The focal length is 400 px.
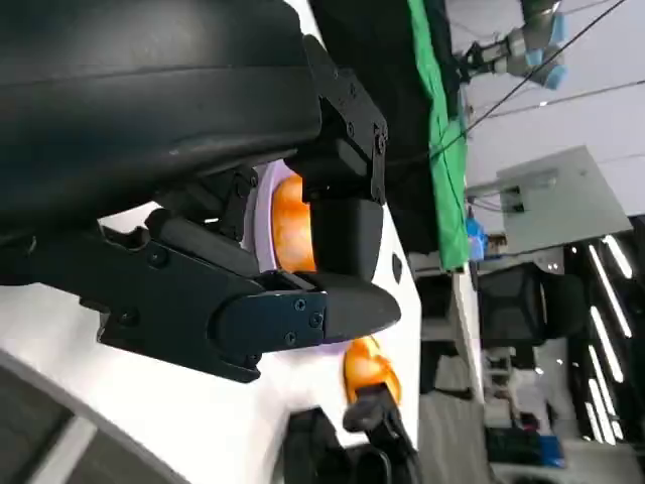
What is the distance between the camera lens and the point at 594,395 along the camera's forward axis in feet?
16.27

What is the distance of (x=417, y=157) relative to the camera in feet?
2.99

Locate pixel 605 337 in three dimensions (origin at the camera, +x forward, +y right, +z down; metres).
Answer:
(4.949, 3.498, 1.188)

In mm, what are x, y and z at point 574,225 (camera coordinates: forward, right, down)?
(1298, 815, -60)

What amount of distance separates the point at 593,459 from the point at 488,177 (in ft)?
15.03

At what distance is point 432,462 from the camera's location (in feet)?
10.87

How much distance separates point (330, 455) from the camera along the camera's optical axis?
30.1 cm

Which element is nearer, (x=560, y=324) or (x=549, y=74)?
(x=549, y=74)

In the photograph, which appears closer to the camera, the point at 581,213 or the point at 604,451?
the point at 581,213

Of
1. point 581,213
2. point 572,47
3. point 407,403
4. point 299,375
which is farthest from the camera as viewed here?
point 572,47

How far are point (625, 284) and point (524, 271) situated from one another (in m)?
3.85

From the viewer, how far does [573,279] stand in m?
1.99

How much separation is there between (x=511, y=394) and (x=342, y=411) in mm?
5945

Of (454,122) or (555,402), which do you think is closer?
(454,122)

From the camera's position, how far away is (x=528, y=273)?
2.09 meters

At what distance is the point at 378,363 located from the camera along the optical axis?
0.44 meters

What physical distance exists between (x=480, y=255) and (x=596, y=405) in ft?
16.12

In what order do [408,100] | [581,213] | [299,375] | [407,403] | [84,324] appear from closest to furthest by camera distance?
[84,324]
[299,375]
[407,403]
[408,100]
[581,213]

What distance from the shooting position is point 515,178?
5.159ft

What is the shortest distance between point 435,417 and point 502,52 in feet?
10.91

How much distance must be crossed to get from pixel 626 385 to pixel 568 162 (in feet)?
15.30

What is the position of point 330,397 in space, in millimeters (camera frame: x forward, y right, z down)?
(400, 2, 156)

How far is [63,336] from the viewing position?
168 millimetres
